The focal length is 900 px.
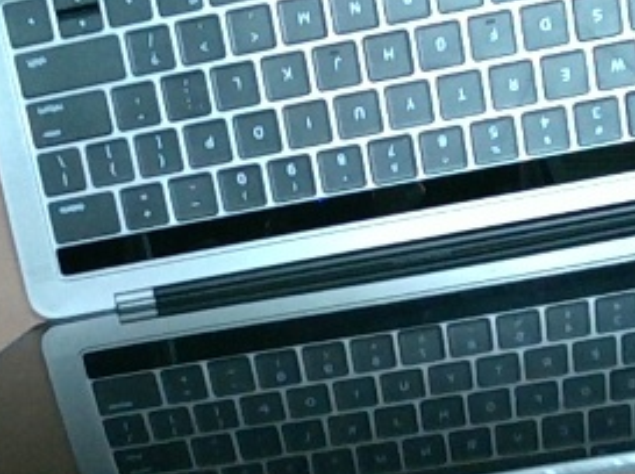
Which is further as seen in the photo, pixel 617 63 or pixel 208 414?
pixel 617 63

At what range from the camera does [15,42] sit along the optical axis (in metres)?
0.34

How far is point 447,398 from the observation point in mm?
237

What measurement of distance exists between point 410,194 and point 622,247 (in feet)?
0.26

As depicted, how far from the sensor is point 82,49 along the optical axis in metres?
0.34

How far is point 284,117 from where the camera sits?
33.7 centimetres

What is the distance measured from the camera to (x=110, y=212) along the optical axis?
34.0cm

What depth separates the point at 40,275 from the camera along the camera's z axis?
342mm

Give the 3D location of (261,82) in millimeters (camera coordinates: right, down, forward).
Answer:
(-21, -56, 337)

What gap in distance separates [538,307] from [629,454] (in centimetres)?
10.4

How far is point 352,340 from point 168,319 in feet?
0.27

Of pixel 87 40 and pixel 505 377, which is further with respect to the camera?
pixel 87 40

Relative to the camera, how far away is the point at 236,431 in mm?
234

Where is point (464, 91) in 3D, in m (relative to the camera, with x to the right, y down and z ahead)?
(0.052, -0.052, 0.336)

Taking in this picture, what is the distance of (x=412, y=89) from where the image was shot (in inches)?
13.22

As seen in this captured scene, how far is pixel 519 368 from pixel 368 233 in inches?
4.15

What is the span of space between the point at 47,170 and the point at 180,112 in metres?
0.06

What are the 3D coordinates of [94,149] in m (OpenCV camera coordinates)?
(-0.084, -0.032, 0.338)

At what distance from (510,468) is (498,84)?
6.99 inches

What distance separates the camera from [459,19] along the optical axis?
33.5 centimetres
